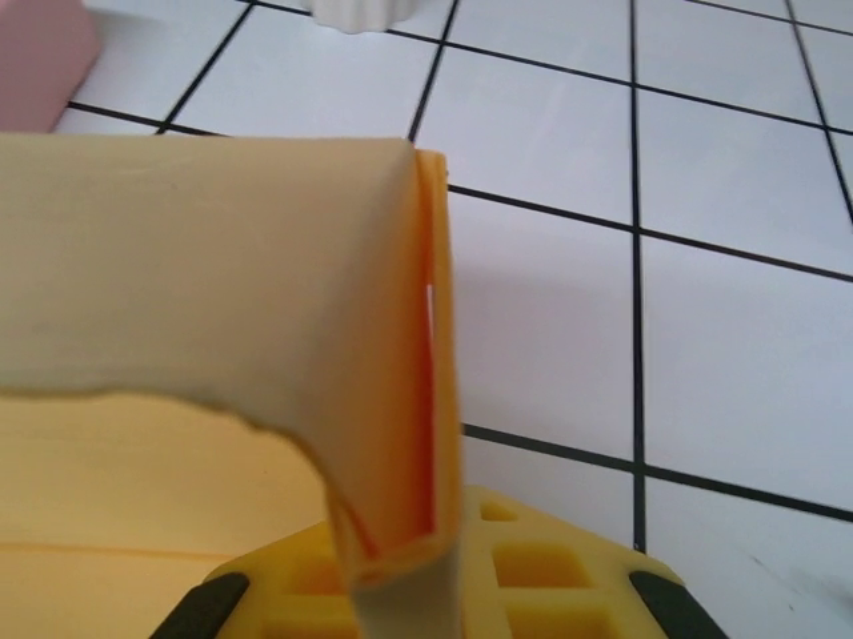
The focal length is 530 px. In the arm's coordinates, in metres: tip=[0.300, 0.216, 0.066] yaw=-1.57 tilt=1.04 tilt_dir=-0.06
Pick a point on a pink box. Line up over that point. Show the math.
Pink box: pixel (48, 40)
Where the gripper would land: (416, 569)
Gap right in the picture ≈ -0.144 m
Gap up in the picture ≈ 0.179 m
Picture right, in the arm's axes = (cos(yaw), sin(yaw)) = (cos(-1.57), sin(-1.57)) = (0.001, -1.000)
Picture up, in the arm's axes = (-sin(yaw), cos(yaw)) = (1.000, 0.001)
Move = gap right · picture right + gap up · picture up = -0.144 · (0.001, -1.000) + 0.179 · (1.000, 0.001) = (0.179, 0.144) m
New position = tip + move = (0.300, 0.216) + (0.179, 0.144) = (0.479, 0.360) m
Distance to move = √(0.179² + 0.144²) = 0.230 m
Lined up before the move (within 0.02 m)? 0.230 ≥ 0.02, so no
